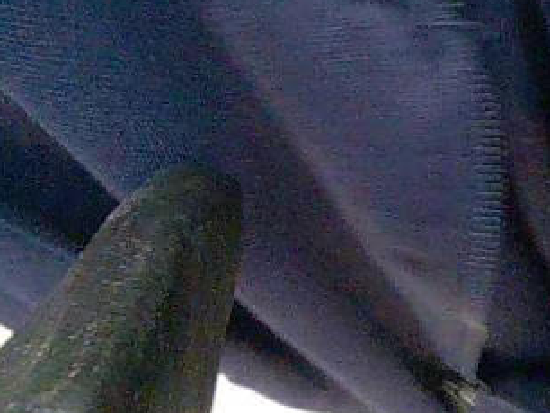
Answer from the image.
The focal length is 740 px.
The camera is separated from pixel 81,392 by 2.4 in.
Looking at pixel 390,169 and pixel 211,309, the camera sits closer to pixel 211,309.
As far as I can tell, pixel 529,236 is 4.5 in from the camera.
The camera is separated from pixel 520,180 by 4.1 in.
